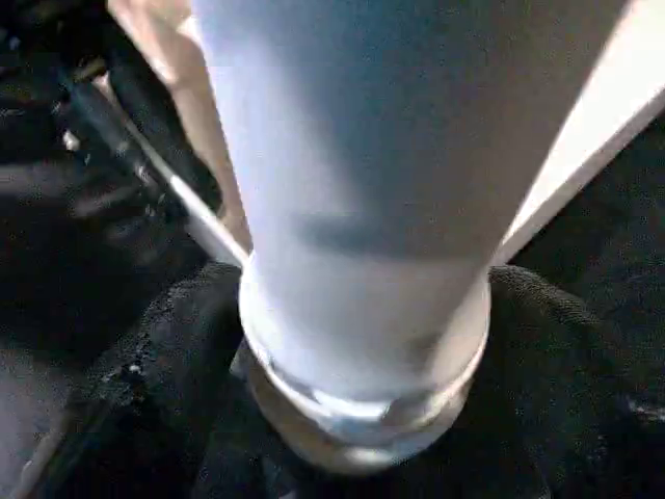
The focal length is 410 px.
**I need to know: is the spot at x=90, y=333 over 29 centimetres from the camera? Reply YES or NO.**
NO

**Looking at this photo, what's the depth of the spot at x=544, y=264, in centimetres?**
The camera is 16.2 centimetres from the spot at x=544, y=264.

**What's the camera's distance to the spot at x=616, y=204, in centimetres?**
Looks like 17.7 centimetres.

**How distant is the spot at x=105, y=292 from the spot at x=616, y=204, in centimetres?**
Best guess: 20.7 centimetres.

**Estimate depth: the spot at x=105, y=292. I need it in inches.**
I'd estimate 5.5 inches.

